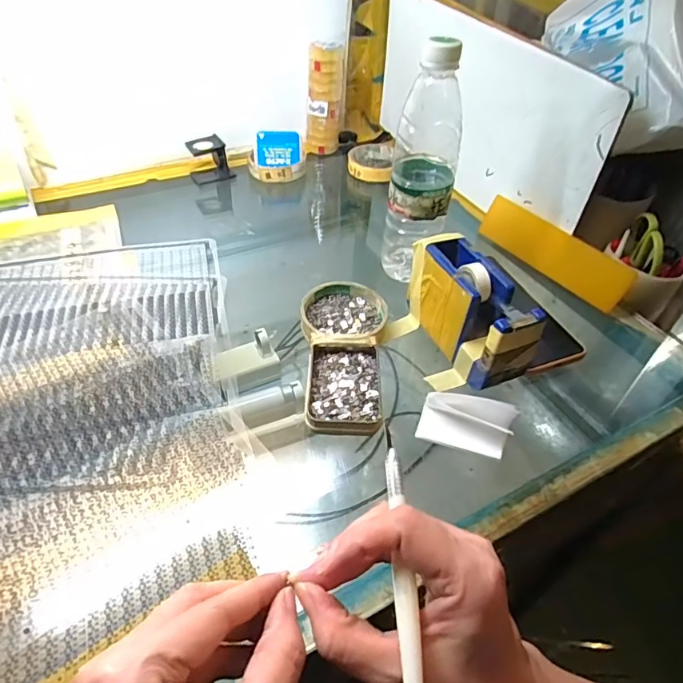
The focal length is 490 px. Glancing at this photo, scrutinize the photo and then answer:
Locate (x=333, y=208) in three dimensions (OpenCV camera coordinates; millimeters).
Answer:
(-15, -237, 872)

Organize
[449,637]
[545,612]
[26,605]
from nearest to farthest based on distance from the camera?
[449,637], [26,605], [545,612]

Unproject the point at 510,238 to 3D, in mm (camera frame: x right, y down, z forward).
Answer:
(204, -124, 592)

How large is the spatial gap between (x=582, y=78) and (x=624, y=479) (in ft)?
3.379

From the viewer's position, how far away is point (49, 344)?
441 mm

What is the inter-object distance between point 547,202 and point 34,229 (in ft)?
1.951

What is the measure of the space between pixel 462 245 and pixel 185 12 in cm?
52.9

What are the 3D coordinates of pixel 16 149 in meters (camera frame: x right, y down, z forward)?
(-0.407, -0.241, 0.614)

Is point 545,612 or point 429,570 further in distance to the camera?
point 545,612

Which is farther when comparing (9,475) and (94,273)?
(94,273)

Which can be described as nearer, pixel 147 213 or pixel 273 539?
pixel 273 539

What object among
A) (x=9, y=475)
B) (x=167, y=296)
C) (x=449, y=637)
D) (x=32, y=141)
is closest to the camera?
(x=449, y=637)

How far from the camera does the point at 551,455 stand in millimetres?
598

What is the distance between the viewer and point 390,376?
671mm

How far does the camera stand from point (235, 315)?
0.747 meters

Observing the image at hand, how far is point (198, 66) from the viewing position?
0.705m

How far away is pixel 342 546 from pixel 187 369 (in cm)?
25.8

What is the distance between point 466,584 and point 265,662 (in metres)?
0.086

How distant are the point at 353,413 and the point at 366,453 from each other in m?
0.205

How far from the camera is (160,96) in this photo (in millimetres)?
700

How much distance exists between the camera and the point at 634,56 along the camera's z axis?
0.482m

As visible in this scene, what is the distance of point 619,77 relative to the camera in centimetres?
49.6

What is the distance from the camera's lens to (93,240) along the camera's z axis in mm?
559
